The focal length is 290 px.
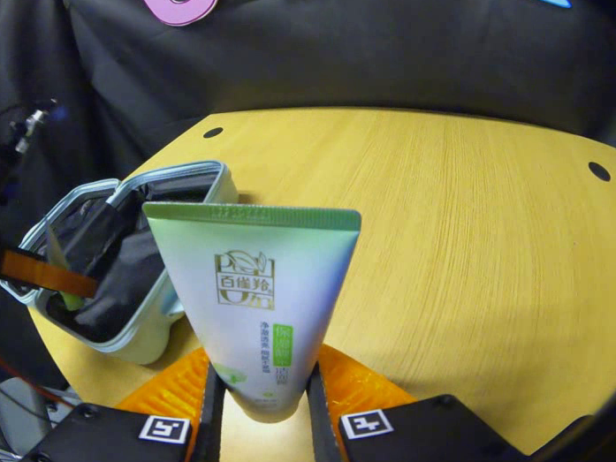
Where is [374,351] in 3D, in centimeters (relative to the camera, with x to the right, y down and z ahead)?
(6.5, 12.4, 23.7)

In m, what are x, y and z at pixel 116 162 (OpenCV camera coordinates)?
(-0.720, -0.299, 0.876)

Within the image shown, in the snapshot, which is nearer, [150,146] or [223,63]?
[223,63]

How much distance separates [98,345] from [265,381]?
0.727 feet

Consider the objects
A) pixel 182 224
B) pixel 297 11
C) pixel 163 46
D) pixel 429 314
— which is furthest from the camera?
pixel 163 46

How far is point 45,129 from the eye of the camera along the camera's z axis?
58.2cm

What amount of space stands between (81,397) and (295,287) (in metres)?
0.38

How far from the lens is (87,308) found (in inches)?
11.83

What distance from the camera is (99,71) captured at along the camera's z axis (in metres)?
0.64

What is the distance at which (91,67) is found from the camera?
62.2 cm

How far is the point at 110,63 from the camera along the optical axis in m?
0.60

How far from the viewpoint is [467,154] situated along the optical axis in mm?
416

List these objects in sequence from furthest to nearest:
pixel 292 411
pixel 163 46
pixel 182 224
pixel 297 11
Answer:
pixel 163 46 → pixel 297 11 → pixel 292 411 → pixel 182 224

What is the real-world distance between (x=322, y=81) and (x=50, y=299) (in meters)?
0.70

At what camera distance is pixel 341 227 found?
6.6 centimetres

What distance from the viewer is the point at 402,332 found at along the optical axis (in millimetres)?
245

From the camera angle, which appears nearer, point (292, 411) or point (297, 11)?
point (292, 411)

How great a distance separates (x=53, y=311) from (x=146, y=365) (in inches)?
6.89

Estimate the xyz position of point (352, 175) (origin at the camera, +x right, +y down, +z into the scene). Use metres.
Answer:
(0.070, -0.096, 0.431)

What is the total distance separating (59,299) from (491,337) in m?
0.54

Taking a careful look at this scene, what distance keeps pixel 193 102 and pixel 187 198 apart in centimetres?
46.4

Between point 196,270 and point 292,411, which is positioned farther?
point 292,411

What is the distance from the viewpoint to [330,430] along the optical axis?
6.8cm
